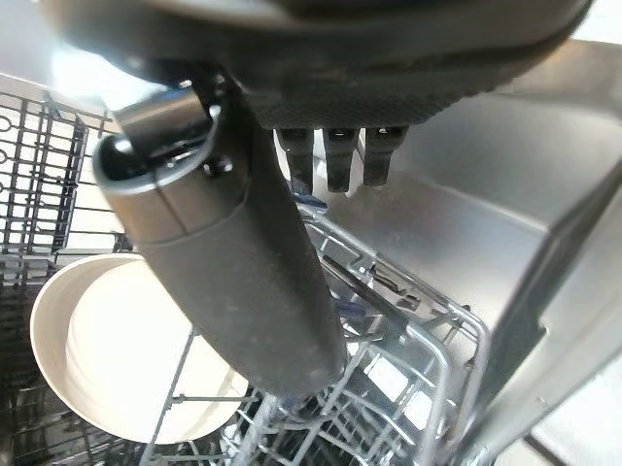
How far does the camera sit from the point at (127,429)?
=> Measured from the camera, the point at (127,429) is 30.3cm away.
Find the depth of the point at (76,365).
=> The point at (76,365) appears at a camera distance of 30.5cm.
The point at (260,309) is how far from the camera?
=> The depth of the point at (260,309) is 7.3cm.
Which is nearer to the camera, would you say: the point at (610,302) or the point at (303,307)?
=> Measured from the camera, the closer of the point at (610,302) and the point at (303,307) is the point at (303,307).
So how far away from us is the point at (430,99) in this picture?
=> From where the picture was taken, the point at (430,99) is about 6.1cm away.
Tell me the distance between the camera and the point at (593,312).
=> From the lens, the point at (593,312) is about 18.4cm away.
